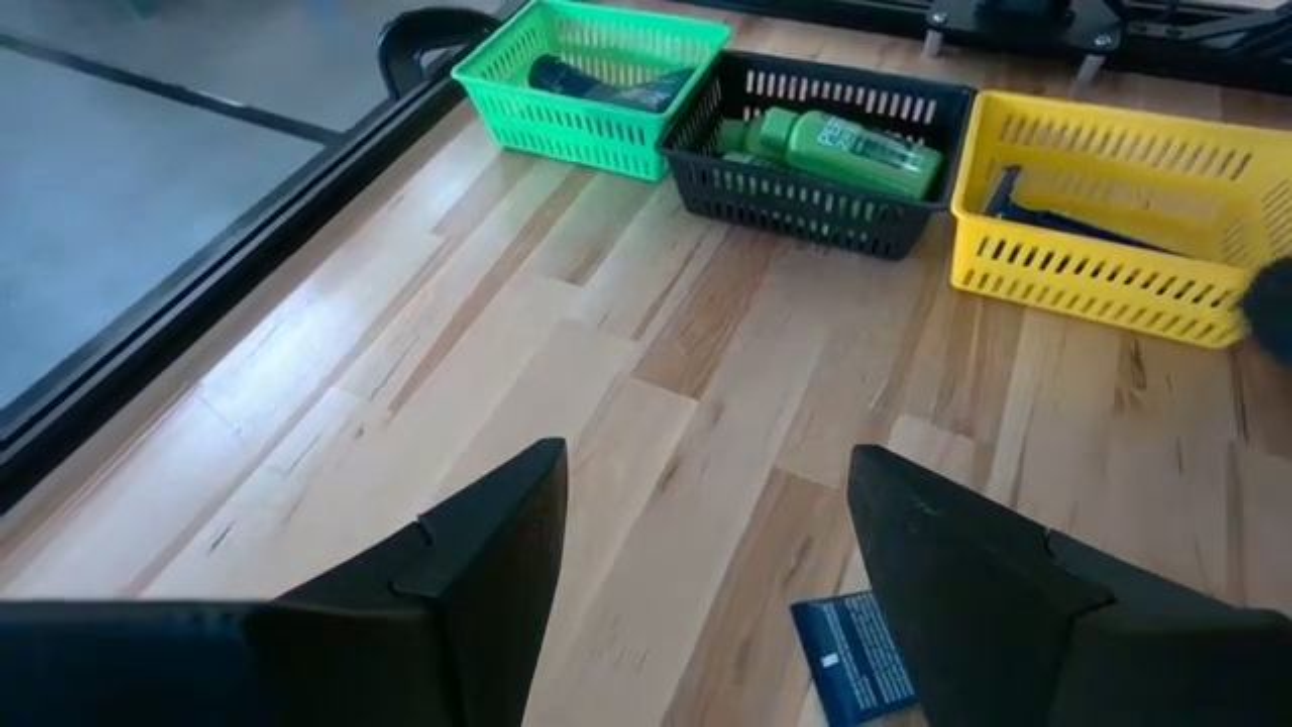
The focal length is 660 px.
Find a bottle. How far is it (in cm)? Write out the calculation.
Position in the image: (854, 154)
Edges: (762, 126), (932, 179)
Apparent size = sqrt((932 - 762)**2 + (179 - 126)**2) = 178 px
Physical size ~ 9.8 cm
Depth = focal length * physical size / apparent size = 660 * 9.8 / 178 = 36.3 cm
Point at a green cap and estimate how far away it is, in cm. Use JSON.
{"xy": [778, 120], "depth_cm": 37.5}
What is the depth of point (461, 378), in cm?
33.5
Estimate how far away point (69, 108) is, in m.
2.190
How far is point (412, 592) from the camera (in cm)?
6.0
